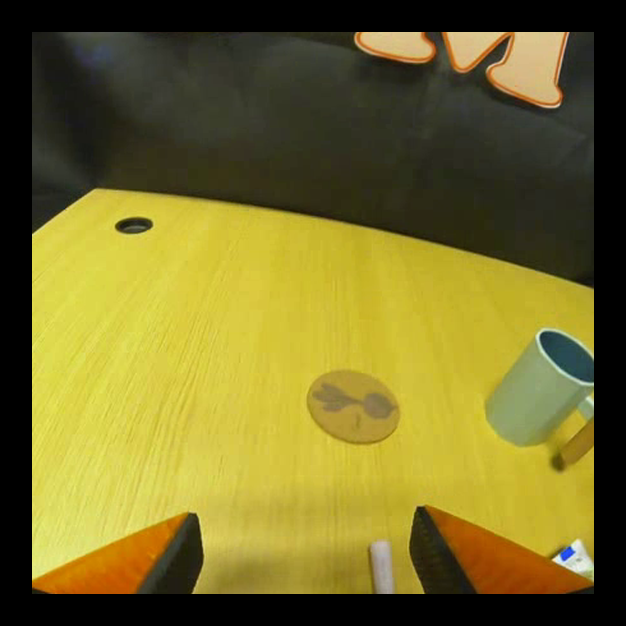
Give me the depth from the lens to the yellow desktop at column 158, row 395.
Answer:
~31.1 cm
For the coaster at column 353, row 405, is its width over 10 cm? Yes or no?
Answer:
no
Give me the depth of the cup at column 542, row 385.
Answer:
~29.7 cm
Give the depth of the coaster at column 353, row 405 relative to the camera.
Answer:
~33.9 cm
